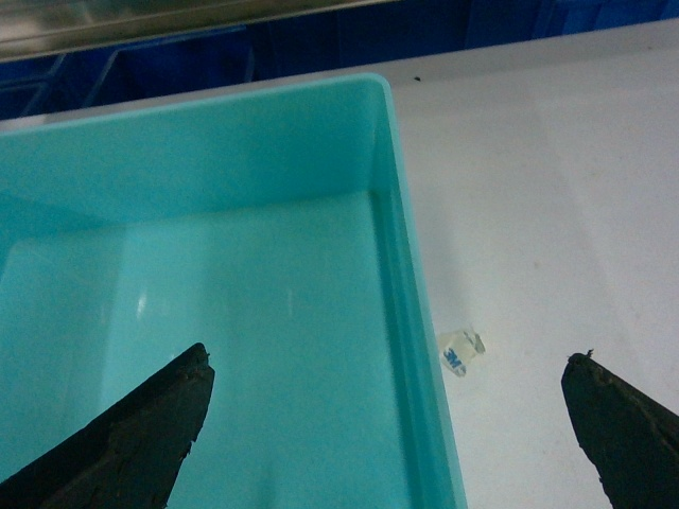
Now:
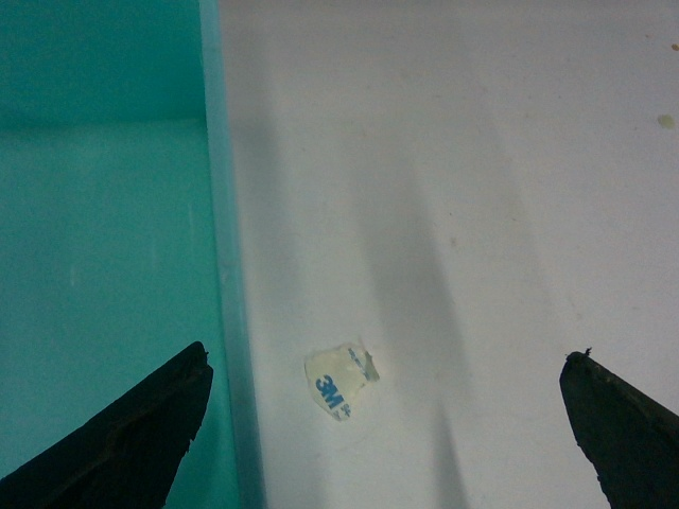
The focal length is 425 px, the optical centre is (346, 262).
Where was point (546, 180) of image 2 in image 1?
[610, 220]
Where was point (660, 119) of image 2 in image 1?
out of view
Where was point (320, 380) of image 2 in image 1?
[446, 350]
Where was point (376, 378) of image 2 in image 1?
[483, 351]
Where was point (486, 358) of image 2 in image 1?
[561, 342]
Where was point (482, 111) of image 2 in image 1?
[558, 173]
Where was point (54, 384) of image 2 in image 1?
[293, 345]
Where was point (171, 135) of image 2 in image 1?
[349, 203]
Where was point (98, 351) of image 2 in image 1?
[314, 328]
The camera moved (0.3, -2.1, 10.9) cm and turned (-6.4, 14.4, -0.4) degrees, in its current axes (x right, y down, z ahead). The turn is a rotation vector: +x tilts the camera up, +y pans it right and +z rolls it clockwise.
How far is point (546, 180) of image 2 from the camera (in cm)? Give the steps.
Match in image 1: (610, 220)
Lens distortion: small
Corrected for the turn = (610, 220) rotated by (6.4, -14.4, 0.4) degrees = (483, 180)
Parallax in x = 483 - 546 = -63 px
Pixels from centre = 483 - 346 = 137 px
Depth = (focal length * move right - pixels from centre * move ahead) / parallax = (425 * 0.3 - 137 * 10.9) / (-63) = (127.5 - 1493.3) / (-63) = -1365.8 / (-63) = 21.7 cm
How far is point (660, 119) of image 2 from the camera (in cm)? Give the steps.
Match in image 1: out of view, so can't triangulate
Depth ≈ 23.9 cm
